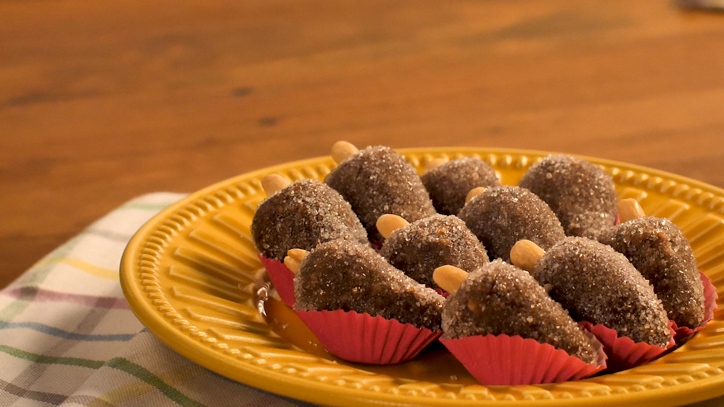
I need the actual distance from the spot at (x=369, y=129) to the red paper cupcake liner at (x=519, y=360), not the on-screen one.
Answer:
231 mm.
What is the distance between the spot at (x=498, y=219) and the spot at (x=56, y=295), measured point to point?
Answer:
155 mm.
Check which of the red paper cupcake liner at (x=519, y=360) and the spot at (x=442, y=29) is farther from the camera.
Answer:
The spot at (x=442, y=29).
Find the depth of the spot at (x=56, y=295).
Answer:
623 mm.
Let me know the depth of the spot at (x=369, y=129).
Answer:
757 mm.
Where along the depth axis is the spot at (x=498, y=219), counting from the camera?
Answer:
576 mm.
